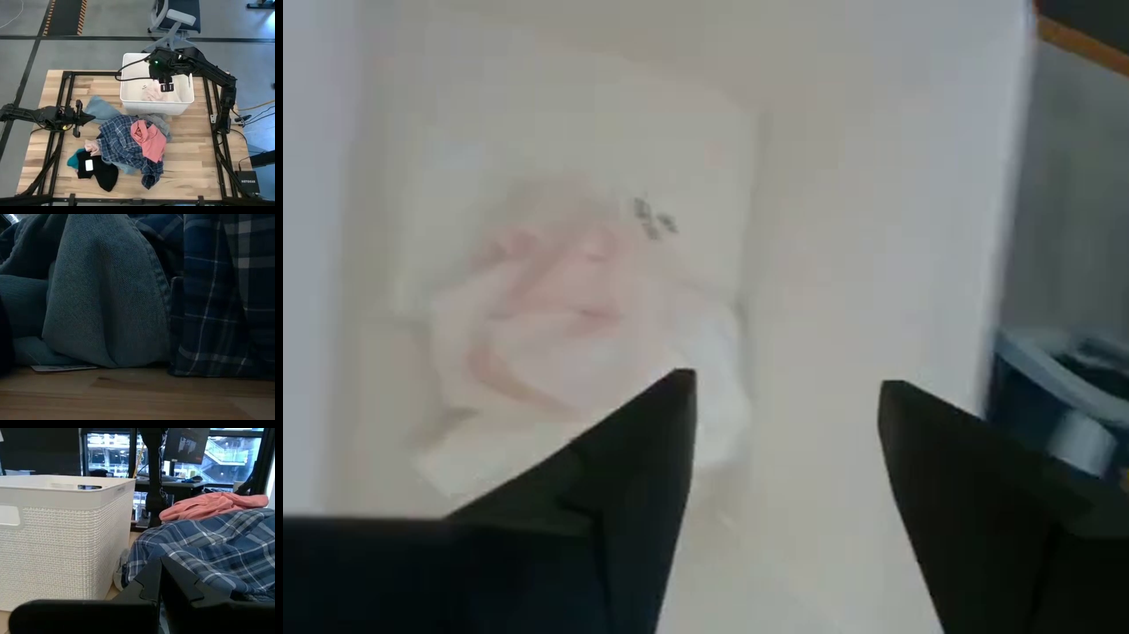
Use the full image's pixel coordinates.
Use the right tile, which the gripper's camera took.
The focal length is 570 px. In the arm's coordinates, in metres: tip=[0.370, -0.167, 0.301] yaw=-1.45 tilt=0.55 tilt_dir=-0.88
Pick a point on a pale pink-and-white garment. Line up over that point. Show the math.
Pale pink-and-white garment: at (583, 335)
Going straight down, the gripper lands at: (547, 323)
Offset right in the picture ≈ 0.020 m
Offset up in the picture ≈ -0.007 m
Picture right, in the arm's axes = (cos(yaw), sin(yaw)) = (cos(-1.45), sin(-1.45)) = (0.121, -0.993)
Picture up, in the arm's axes = (-sin(yaw), cos(yaw)) = (0.993, 0.121)
Move = offset right · picture right + offset up · picture up = 0.020 · (0.121, -0.993) + (-0.007) · (0.993, 0.121) = (-0.005, -0.021) m
New position = tip + move = (0.370, -0.167) + (-0.005, -0.021) = (0.365, -0.188) m
Distance to move = √((-0.005)² + (-0.021)²) = 0.022 m
Already lined up (within 0.02 m)? 0.022 ≥ 0.02, so no
